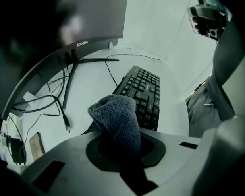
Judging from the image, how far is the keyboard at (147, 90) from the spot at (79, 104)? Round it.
0.20 meters
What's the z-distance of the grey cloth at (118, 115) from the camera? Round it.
0.07 meters
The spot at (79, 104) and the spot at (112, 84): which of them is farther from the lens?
the spot at (112, 84)
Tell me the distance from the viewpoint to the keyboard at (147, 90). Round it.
0.18 meters
